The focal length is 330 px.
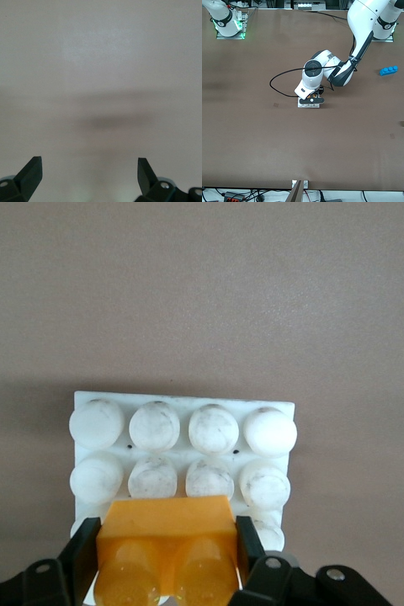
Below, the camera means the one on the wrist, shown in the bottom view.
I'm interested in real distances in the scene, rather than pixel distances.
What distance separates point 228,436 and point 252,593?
0.286ft

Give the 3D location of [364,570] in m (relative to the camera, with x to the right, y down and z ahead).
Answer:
(0.114, 0.117, 0.230)

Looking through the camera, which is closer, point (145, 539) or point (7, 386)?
point (145, 539)

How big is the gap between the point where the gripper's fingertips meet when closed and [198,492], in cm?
2.5

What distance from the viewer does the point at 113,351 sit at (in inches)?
7.77

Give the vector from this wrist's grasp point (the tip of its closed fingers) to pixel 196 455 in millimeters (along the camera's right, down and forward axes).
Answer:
(14, -36, 17)

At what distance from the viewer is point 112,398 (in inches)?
6.75

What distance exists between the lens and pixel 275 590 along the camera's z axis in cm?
9.6

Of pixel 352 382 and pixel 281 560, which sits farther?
pixel 352 382

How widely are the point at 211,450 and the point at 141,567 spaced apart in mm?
68

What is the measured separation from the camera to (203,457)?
0.180 meters

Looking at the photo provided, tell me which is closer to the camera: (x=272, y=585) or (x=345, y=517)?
(x=272, y=585)

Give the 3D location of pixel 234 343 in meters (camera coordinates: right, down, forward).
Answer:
(0.020, -0.037, 0.201)

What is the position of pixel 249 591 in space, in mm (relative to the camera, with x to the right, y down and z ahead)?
(13, 53, 92)

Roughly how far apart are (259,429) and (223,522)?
56mm

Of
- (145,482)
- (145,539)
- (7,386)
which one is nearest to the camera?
(145,539)

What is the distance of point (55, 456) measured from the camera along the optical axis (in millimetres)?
206

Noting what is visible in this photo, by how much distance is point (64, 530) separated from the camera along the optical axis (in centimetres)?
21.5

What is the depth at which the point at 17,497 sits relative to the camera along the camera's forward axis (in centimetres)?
20.7

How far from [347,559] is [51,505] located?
20.6cm

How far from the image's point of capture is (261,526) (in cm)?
18.0

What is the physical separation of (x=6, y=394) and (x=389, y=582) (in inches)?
11.32

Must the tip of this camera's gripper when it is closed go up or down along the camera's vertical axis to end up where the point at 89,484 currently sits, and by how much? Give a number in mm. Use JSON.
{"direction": "up", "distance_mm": 23}

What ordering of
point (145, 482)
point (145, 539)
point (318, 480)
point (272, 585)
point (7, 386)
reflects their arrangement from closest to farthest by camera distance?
point (272, 585)
point (145, 539)
point (145, 482)
point (7, 386)
point (318, 480)

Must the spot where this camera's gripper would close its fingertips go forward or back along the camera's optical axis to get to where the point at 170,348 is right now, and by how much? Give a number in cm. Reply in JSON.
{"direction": "forward", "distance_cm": 3.7}

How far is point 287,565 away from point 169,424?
3.29 inches

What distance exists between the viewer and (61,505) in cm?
21.2
